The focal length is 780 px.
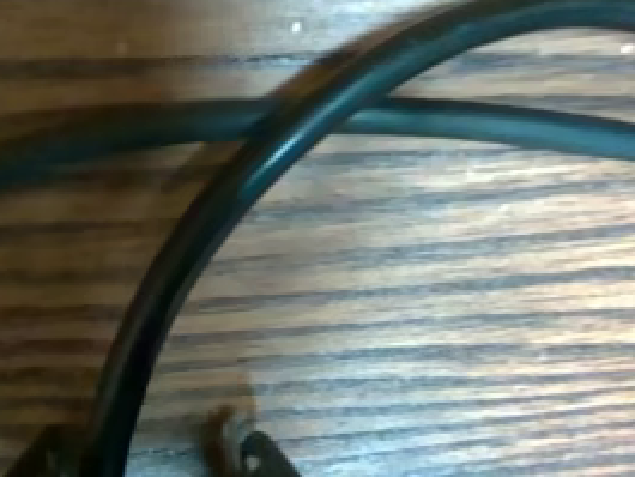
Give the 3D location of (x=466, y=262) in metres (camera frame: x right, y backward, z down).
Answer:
(0.017, -0.097, 0.003)

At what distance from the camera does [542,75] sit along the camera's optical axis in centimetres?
9.1

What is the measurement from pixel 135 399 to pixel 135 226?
2.1cm

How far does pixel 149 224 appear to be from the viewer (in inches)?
3.40

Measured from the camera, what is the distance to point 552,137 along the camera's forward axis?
9.3 cm

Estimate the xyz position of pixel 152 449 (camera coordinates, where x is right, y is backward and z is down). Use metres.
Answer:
(-0.021, -0.096, 0.026)

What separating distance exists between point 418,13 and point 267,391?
0.047m

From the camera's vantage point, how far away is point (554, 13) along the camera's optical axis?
0.289 ft

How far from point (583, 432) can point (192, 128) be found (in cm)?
6.4

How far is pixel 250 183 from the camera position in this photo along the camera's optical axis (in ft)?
0.282

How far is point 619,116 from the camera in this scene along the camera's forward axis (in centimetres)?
9.5

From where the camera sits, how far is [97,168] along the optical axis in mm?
83

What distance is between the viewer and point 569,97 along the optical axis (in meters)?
0.093

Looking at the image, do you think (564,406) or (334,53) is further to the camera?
(564,406)

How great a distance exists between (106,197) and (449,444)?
0.177 feet

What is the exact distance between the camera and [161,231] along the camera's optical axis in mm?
87

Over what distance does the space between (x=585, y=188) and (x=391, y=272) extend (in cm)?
2.4

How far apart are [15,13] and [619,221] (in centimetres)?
7.3

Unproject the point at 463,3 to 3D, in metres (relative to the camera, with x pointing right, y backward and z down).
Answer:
(0.015, -0.087, -0.025)
